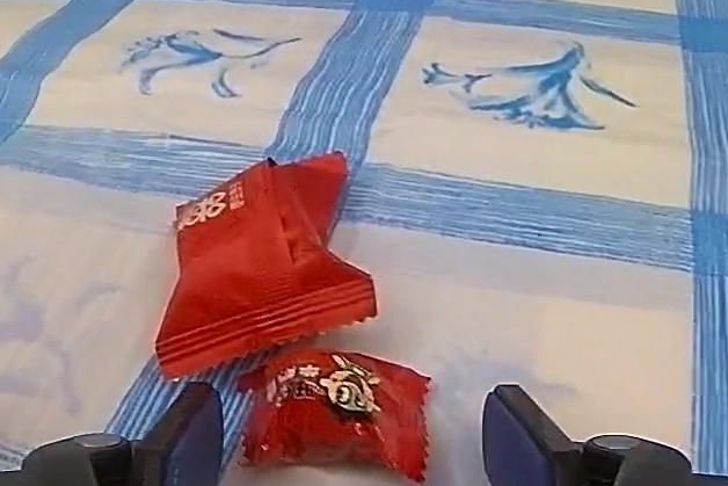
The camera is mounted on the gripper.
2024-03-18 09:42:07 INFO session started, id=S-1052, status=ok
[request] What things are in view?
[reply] Two red wrapped packets on a patterned cloth, with two dark gripper fingers at the bottom edge.
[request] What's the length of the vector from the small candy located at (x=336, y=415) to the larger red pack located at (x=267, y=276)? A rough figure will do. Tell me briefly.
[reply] My estimate is 35 millimetres.
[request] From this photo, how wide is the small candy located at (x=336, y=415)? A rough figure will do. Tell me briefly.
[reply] That'd be about 22 millimetres.
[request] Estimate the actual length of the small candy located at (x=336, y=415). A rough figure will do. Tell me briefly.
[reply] I make the small candy located at (x=336, y=415) about 34 millimetres.
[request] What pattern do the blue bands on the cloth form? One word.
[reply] Checkered
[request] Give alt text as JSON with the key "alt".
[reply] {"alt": "Two red wrapped packets on a blue and white cloth, seen between gripper fingers"}
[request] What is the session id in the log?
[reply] The session id is S-1052.
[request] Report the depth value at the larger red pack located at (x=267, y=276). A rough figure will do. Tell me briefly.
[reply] Around 177 millimetres.
